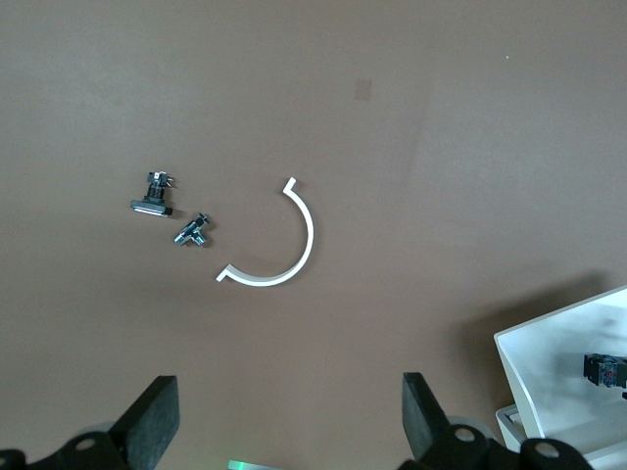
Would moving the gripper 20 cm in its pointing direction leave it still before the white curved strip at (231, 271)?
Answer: yes
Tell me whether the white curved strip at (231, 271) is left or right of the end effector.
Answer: left
